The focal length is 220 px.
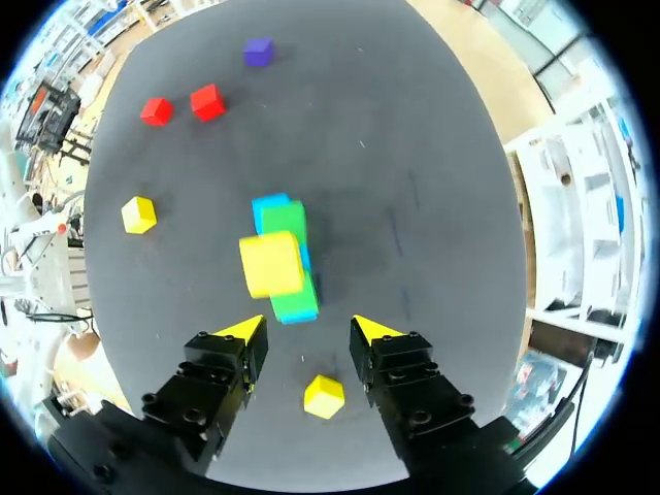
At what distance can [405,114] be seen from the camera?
0.208 metres

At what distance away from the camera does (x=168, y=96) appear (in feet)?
0.700

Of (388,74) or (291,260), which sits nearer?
(291,260)

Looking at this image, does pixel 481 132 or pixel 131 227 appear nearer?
pixel 131 227

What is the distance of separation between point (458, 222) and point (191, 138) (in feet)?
1.059

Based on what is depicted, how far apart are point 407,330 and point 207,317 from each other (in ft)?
0.694

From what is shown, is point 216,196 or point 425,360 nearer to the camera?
point 425,360

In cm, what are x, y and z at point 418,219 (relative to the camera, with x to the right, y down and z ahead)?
(10.4, -2.1, 20.4)

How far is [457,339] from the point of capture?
0.653 feet

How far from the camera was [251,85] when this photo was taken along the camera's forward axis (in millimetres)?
211

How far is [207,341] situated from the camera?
7.3 centimetres

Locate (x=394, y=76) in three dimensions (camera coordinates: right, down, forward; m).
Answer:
(0.102, -0.212, 0.210)

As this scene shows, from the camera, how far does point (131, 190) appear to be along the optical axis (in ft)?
0.682

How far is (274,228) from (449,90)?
30.3 centimetres

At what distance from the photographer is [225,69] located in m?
0.213

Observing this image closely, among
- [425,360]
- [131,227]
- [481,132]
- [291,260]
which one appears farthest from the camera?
[481,132]

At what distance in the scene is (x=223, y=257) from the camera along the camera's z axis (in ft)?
0.669

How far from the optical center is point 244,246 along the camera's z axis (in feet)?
0.375

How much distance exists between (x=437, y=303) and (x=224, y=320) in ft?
0.742

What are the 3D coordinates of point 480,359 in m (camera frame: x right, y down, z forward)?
(0.221, 0.161, 0.197)

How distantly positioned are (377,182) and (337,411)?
263mm

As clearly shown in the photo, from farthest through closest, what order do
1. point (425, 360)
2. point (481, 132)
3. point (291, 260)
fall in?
point (481, 132) → point (291, 260) → point (425, 360)

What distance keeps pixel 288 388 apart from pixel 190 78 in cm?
42.9
